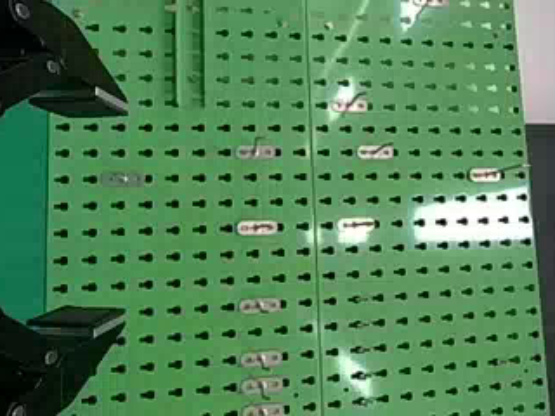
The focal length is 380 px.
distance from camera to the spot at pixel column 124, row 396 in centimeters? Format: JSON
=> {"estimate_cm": 77.1}
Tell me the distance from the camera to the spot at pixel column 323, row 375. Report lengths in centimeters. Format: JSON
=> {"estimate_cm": 80.6}
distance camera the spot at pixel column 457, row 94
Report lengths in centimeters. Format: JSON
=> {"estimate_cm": 90.3}
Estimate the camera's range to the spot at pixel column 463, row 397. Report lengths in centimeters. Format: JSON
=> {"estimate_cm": 83.7}
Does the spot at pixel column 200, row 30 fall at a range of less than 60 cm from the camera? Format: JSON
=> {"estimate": false}
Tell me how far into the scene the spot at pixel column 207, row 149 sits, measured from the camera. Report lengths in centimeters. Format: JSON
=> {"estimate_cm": 82.0}
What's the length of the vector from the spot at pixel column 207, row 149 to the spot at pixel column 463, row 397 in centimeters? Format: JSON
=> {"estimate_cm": 80.8}
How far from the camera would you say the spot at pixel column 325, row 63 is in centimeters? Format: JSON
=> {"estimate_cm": 87.1}
